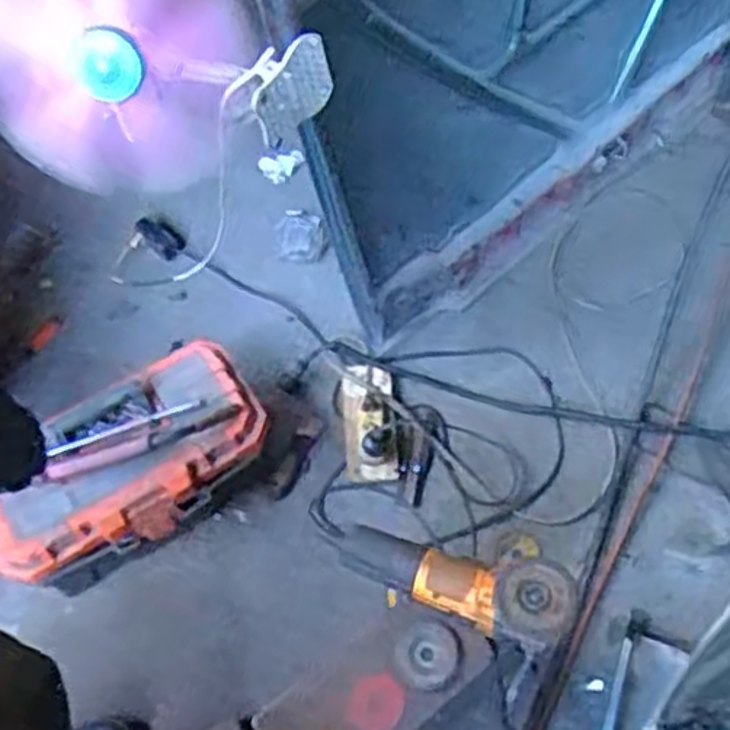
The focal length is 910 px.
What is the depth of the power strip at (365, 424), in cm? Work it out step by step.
Edges: (362, 364), (374, 484)
True span ≈ 19.5 cm
Span in pixels = √((374 − 362)² + (484 − 364)²) = 121 px
Depth = focal length × true span ÷ span in pixels = 910 × 19.5 ÷ 121 = 146.7 cm
